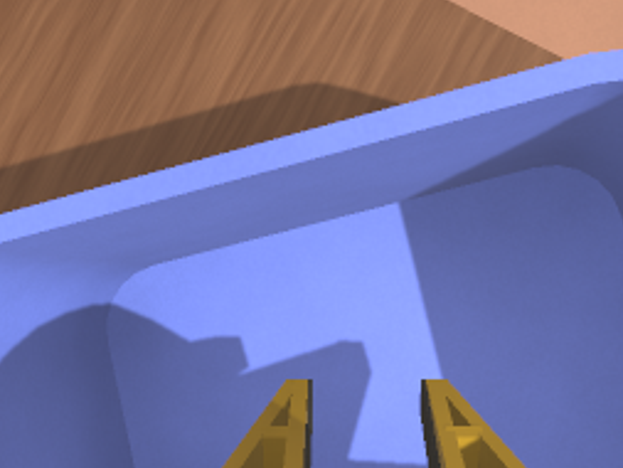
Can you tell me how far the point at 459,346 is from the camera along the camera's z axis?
16.2 centimetres

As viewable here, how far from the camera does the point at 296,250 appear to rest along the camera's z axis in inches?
6.65

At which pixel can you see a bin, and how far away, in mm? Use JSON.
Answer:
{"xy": [498, 286], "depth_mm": 161}

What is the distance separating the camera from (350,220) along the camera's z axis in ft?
0.55

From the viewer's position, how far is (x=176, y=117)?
0.18 m

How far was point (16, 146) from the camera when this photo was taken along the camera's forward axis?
0.609ft

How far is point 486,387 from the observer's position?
0.16 meters

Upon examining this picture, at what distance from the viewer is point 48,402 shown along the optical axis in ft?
0.47

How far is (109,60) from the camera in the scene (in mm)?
183
